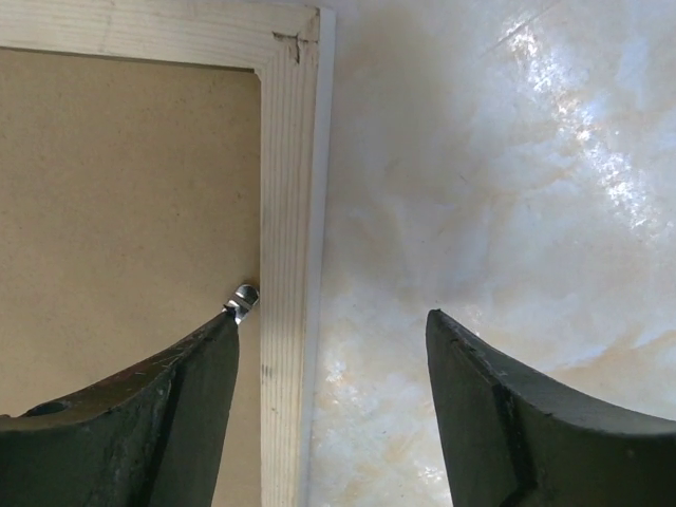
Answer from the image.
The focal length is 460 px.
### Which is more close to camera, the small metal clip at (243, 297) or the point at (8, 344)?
the small metal clip at (243, 297)

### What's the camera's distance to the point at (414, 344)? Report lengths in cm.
16.6 centimeters

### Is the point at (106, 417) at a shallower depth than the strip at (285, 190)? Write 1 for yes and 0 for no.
1

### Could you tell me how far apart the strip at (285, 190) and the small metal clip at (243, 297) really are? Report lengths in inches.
1.8 inches

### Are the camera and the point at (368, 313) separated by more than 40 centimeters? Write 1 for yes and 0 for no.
0

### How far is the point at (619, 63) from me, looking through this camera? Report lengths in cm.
11.9 centimeters

